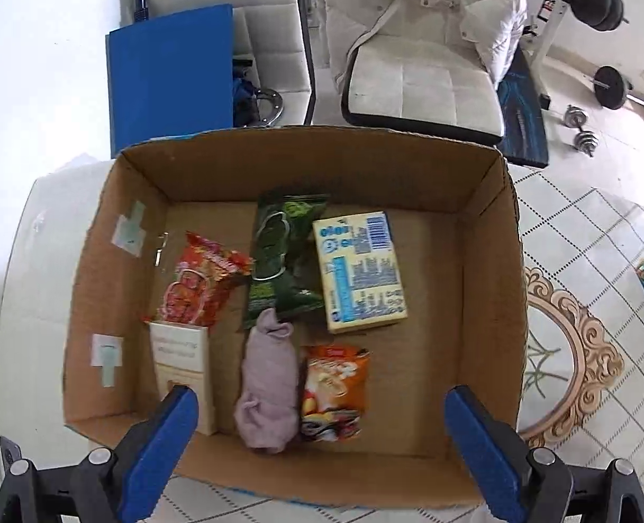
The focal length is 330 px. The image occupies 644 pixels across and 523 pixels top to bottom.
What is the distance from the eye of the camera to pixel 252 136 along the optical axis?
0.784ft

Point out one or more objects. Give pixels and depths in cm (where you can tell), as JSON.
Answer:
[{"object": "cream chair", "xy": [418, 79], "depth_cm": 76.3}, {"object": "barbell", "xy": [611, 89]}]

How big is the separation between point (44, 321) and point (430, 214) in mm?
512

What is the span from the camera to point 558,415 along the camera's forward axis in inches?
9.77

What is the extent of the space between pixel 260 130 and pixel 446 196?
17.5cm

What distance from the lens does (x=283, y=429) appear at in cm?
22.5

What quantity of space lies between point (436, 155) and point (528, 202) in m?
0.174

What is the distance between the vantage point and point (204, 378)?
24.7cm

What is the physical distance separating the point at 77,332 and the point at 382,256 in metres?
0.263

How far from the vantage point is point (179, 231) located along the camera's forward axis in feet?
1.080

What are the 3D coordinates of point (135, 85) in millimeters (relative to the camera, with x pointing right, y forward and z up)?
(-414, 566, 409)

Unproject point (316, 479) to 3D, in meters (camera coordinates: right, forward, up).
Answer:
(-0.004, 0.181, -0.144)

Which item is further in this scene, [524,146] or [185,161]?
[524,146]

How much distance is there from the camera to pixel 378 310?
242mm

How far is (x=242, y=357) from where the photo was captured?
28.4cm

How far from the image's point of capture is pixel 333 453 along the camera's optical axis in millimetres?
244

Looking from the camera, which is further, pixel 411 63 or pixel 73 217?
pixel 411 63

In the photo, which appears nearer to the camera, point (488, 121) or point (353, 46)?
point (488, 121)
